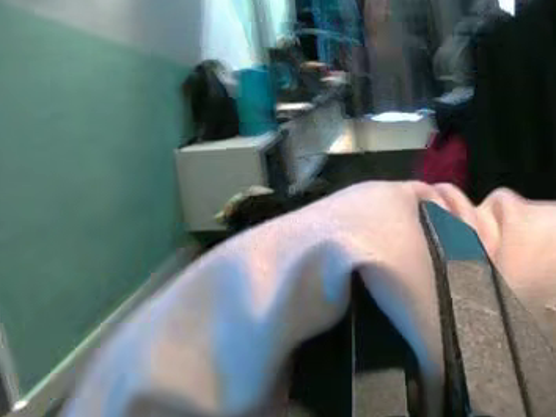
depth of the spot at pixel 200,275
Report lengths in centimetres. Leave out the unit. 9.1
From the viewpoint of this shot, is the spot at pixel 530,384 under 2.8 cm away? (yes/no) No.
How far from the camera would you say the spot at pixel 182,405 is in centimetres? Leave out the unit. 8.5
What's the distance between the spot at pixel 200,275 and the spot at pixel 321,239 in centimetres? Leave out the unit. 1.9
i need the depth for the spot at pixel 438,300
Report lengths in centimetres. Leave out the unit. 7.9
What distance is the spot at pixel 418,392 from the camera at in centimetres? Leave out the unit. 7.3
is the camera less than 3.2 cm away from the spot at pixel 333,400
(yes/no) No.
